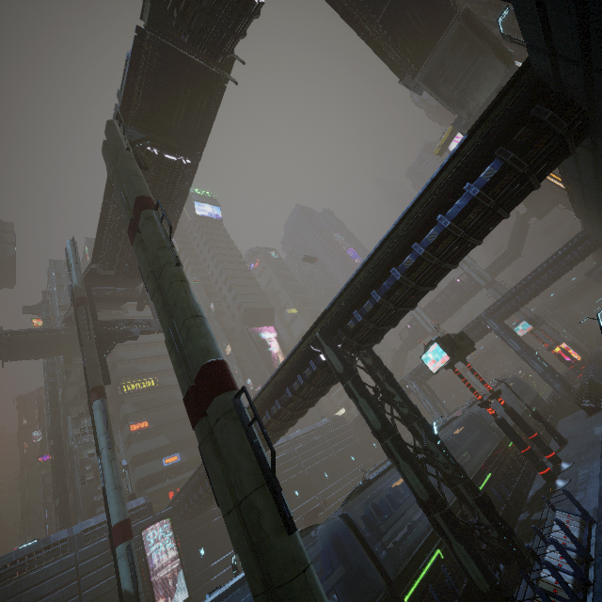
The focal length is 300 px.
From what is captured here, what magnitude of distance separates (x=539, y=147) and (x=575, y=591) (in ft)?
43.4

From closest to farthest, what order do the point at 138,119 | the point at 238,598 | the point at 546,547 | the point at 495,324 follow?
the point at 546,547
the point at 138,119
the point at 238,598
the point at 495,324

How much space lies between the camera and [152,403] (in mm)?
45094

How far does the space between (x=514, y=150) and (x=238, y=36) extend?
16223 millimetres

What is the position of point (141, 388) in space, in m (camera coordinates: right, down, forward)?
(-24.18, 13.20, 45.66)

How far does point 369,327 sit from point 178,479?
129ft

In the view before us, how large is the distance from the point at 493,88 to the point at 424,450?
96.9 ft

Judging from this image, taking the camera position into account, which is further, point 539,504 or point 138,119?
point 138,119

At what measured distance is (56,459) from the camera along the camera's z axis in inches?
1469

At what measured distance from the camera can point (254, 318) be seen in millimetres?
71500

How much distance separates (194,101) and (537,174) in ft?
67.5

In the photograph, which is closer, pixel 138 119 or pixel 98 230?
pixel 138 119

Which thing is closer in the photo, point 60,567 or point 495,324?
point 60,567

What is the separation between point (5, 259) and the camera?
57.2 meters

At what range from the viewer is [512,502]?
1591 cm

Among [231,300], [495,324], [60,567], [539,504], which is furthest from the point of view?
[231,300]

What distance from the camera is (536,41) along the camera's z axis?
303 inches

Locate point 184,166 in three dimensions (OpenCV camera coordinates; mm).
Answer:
(-8581, -9901, 22234)

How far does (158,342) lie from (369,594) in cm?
5056

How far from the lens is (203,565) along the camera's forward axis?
27.8 m

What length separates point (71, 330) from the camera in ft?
136

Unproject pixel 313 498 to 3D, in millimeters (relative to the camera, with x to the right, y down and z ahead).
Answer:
(1581, 24530, 37469)

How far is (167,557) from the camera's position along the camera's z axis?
87.9ft
